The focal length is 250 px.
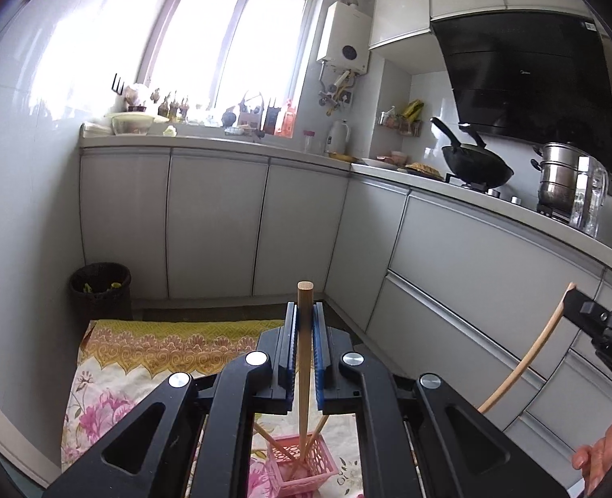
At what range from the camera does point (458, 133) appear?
1110 mm

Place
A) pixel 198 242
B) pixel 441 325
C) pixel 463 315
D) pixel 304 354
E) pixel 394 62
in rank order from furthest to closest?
pixel 394 62 > pixel 198 242 > pixel 441 325 > pixel 463 315 > pixel 304 354

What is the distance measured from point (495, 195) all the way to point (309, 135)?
1188 mm

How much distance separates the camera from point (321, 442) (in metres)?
0.259

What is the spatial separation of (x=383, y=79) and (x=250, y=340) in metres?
1.608

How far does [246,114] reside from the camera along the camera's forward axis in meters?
1.328

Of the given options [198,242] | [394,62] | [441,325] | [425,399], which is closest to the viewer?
[425,399]

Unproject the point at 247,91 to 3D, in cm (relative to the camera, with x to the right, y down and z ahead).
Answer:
(-37.2, -100.1, 133.0)

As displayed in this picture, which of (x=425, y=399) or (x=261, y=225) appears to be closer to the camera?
(x=425, y=399)

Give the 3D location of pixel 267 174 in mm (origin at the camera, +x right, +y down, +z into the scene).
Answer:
(-157, -305, 988)

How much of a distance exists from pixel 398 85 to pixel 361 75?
0.275 meters

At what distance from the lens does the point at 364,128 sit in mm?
1431

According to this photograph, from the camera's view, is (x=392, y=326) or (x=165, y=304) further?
(x=165, y=304)

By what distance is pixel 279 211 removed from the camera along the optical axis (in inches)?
42.26

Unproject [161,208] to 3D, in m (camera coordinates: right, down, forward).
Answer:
(-0.560, -0.157, 0.841)

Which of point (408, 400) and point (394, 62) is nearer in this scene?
point (408, 400)

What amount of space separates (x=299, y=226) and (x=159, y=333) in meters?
0.786

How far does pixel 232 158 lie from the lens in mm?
898

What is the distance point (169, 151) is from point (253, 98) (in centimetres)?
82.8

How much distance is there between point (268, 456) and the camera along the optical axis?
0.233 m

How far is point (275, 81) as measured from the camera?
1.400 m

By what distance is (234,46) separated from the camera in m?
1.194

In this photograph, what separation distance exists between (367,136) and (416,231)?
88.2 cm
